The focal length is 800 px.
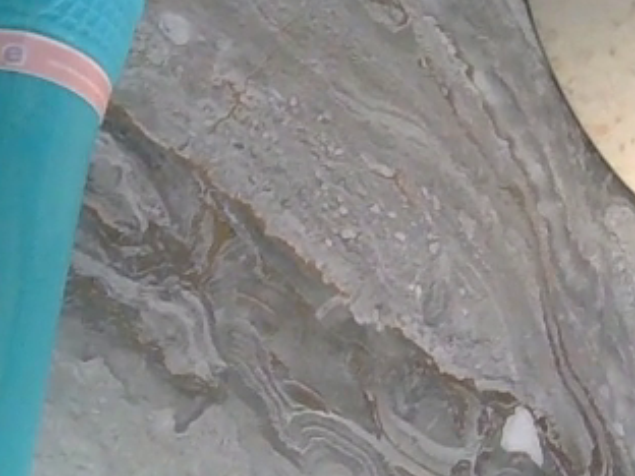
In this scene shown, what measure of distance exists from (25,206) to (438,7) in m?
0.209

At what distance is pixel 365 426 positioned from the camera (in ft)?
0.791

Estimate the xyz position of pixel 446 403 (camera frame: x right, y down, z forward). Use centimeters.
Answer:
(4.1, 5.4, 26.4)

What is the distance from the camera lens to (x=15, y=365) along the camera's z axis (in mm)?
150

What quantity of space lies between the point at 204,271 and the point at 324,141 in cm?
6.7

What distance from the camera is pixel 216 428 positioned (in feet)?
0.687

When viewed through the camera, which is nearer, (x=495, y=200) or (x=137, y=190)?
(x=137, y=190)

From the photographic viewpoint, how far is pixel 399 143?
282 mm

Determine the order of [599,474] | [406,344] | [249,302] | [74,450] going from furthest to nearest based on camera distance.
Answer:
[599,474] → [406,344] → [249,302] → [74,450]

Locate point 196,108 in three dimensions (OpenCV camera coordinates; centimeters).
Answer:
(-3.6, -3.8, 23.2)

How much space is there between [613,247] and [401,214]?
4.76 inches

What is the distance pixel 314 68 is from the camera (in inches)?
10.46

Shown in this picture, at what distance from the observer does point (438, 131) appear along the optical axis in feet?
0.976

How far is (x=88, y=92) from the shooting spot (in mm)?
169

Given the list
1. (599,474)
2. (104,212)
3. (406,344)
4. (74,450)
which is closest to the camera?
(74,450)

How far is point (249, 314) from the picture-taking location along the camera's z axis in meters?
0.225

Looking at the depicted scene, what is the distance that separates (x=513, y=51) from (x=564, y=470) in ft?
0.546

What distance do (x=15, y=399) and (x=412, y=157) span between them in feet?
0.569

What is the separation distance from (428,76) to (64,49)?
0.548 ft

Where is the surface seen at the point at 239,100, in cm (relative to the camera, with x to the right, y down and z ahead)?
(-2.4, -4.2, 24.3)

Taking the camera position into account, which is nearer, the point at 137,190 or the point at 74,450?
the point at 74,450

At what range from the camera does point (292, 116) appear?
0.835 ft
